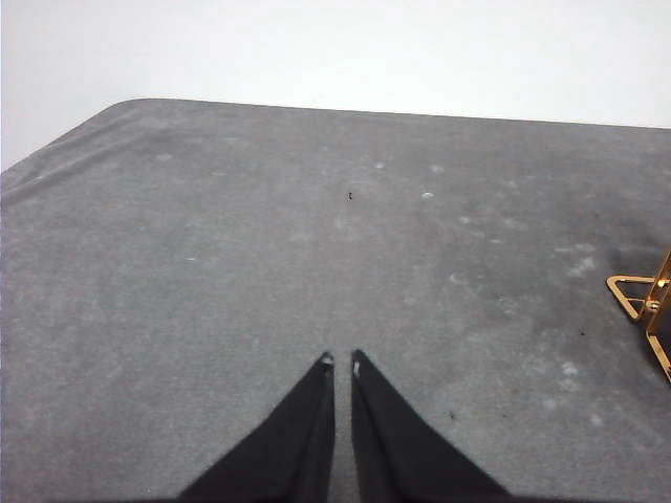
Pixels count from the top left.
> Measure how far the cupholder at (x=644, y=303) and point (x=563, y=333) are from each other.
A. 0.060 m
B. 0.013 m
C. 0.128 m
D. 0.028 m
A
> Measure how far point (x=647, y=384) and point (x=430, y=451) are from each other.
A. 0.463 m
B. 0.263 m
B
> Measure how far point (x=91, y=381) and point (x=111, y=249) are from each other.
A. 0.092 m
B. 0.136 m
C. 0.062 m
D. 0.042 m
B
